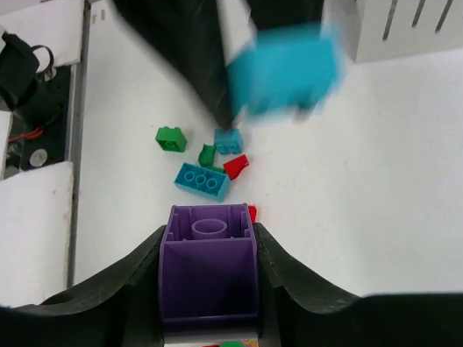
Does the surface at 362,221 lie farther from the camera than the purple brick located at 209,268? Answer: yes
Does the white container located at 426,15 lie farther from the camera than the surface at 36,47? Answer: no
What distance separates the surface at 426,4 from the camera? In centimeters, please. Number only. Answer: 40.1
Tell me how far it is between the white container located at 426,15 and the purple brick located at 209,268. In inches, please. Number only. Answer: 17.3
